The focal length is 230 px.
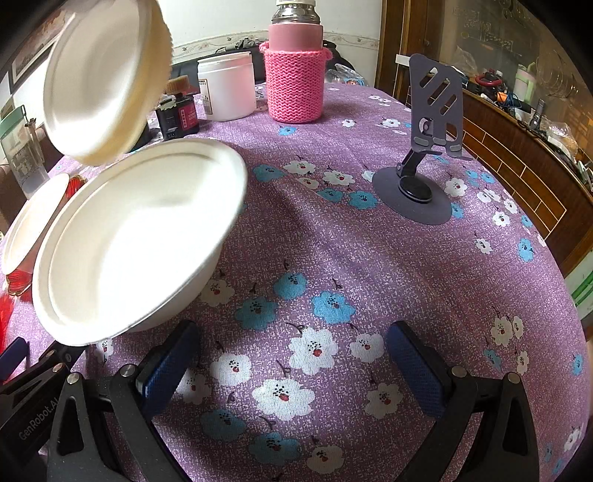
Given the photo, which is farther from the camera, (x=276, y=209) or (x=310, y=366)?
(x=276, y=209)

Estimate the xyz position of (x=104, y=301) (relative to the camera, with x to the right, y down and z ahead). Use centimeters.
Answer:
(-12.5, 3.0, 10.9)

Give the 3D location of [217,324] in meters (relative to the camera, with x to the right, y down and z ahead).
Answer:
(-0.040, 0.036, 0.112)

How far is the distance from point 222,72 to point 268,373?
332mm

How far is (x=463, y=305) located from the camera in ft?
0.38

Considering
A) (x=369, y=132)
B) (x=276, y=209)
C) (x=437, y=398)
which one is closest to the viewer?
(x=437, y=398)

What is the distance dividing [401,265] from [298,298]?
0.07 meters

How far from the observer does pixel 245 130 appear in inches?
9.96

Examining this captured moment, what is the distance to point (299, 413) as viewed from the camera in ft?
0.28

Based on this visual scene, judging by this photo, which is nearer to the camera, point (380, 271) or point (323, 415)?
point (323, 415)

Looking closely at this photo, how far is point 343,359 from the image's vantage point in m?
0.10

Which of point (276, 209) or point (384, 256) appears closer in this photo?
point (384, 256)

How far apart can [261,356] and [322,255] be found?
0.07 metres

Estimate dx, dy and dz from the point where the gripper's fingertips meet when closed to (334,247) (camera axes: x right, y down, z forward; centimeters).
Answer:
(2.5, -4.2, 1.3)

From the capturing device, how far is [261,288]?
0.13 meters

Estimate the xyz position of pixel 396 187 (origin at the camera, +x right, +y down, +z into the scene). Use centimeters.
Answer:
(9.2, -6.1, 18.2)

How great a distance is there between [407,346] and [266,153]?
0.676 ft

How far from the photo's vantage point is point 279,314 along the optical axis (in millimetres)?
117

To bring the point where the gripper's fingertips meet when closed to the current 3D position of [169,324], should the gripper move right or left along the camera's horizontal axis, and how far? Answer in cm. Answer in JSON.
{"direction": "left", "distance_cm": 7.1}

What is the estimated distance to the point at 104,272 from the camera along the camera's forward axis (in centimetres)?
12.3

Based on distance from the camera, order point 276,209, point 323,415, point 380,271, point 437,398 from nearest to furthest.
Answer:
point 437,398
point 323,415
point 380,271
point 276,209

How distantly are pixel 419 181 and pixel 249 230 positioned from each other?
161mm

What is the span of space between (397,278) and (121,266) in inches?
7.31

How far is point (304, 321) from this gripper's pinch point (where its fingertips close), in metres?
0.01

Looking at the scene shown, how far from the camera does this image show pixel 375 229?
0.503 feet

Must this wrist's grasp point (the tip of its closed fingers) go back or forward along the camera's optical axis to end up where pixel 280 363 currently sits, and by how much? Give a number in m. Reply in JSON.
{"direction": "back", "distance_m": 0.028}

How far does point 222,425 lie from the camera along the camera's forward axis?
0.08 metres
